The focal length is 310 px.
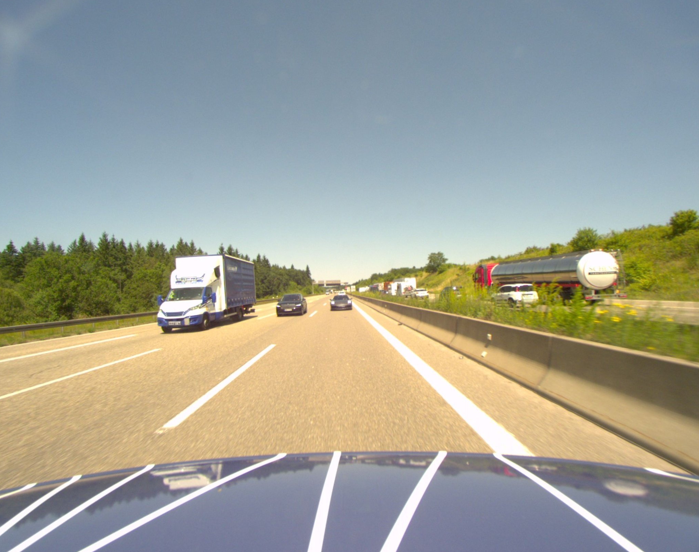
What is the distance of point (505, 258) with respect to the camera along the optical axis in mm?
68923

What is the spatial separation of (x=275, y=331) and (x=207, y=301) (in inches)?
148

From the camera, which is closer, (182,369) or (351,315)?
(182,369)

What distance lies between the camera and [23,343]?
44.6ft

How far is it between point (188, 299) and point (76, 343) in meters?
5.02

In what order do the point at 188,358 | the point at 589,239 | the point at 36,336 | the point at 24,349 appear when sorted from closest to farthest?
the point at 188,358
the point at 24,349
the point at 36,336
the point at 589,239

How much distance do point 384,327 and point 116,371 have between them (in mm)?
9899

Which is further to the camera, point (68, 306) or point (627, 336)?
point (68, 306)

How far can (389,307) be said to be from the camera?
18.8 m

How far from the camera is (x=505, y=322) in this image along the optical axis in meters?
7.24

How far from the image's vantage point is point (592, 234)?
42655 mm

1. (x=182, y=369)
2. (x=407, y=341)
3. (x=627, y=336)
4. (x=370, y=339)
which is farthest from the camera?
(x=370, y=339)

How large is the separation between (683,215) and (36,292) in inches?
3640

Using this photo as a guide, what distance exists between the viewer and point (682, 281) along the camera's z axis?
25021 millimetres

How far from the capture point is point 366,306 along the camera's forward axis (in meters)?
31.9

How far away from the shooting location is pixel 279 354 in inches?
332

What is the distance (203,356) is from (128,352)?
3326 millimetres

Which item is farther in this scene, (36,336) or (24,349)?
(36,336)

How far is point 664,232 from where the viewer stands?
111 ft

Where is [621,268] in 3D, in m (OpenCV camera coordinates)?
(15.61, -0.34, 18.64)

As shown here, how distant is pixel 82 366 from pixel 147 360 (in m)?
1.53

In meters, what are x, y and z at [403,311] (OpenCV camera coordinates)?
(2.47, 1.67, 14.47)

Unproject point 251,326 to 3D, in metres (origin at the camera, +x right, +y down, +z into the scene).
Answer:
(-5.36, 2.76, 16.62)
